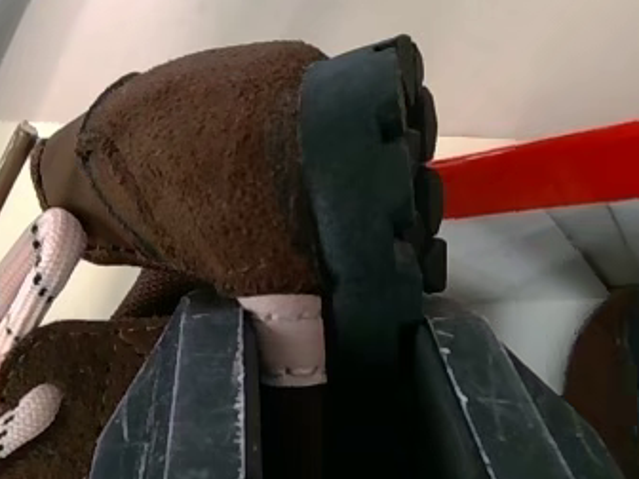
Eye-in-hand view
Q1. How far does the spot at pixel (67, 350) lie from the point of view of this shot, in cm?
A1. ~10.8 cm

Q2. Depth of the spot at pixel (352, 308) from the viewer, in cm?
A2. ~8.2 cm

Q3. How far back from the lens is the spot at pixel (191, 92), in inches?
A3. ~3.7 in

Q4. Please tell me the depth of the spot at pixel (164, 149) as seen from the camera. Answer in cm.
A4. ~9.4 cm

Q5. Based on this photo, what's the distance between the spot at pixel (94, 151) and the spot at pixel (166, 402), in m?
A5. ~0.045 m

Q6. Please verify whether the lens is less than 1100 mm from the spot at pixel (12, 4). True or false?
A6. True

